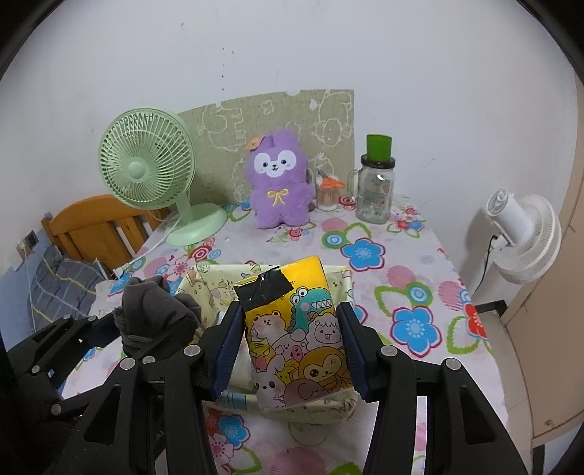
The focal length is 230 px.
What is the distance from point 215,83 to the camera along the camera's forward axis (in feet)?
1.326

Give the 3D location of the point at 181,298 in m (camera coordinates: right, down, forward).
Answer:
(-0.071, 0.031, 0.133)

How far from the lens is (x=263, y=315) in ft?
0.361

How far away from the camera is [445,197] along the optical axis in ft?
1.782

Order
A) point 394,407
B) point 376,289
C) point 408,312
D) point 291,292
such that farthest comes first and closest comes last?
point 376,289, point 408,312, point 291,292, point 394,407

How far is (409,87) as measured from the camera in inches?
14.75

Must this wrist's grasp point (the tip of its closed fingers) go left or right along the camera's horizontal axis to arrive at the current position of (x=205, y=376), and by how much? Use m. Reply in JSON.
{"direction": "left", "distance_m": 0.031}

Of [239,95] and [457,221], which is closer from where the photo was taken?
[239,95]

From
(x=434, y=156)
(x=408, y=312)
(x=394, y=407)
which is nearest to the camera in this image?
(x=394, y=407)

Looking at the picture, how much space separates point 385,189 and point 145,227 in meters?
0.751

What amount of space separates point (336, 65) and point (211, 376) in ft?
1.850

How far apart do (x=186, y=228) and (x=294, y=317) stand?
470 millimetres

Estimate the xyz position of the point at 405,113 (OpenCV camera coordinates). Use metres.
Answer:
(0.280, -0.333, 0.418)

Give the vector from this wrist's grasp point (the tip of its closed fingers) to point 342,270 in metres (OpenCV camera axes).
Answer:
(0.056, -0.015, 0.111)

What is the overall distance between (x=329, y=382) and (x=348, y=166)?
0.533 m

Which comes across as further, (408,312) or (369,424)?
(408,312)

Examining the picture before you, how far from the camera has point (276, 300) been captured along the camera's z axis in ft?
0.369

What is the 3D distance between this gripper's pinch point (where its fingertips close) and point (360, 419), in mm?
178

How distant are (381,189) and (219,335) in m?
0.416

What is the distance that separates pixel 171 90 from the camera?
0.404 metres

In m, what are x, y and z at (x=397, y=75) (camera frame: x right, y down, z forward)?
(0.251, -0.407, 0.361)

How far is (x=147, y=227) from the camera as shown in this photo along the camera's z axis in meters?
0.676

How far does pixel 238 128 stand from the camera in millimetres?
482

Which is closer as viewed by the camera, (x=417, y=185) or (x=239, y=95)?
(x=239, y=95)

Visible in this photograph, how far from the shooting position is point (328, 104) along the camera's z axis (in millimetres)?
433

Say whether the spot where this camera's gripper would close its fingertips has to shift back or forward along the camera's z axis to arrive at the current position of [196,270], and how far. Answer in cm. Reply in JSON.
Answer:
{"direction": "forward", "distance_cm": 13.8}

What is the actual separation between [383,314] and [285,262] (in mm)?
192
